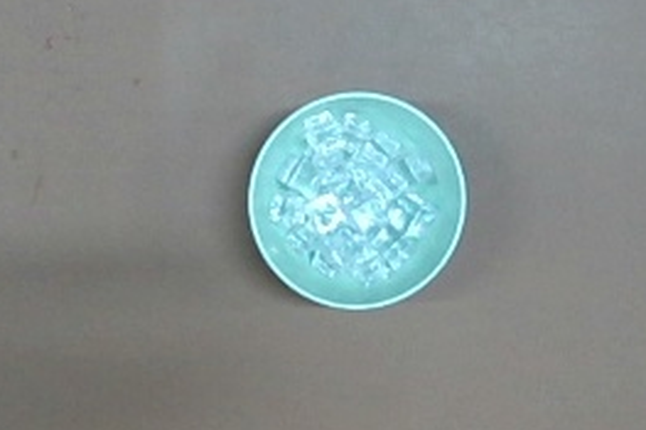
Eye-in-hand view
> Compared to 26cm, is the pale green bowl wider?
no
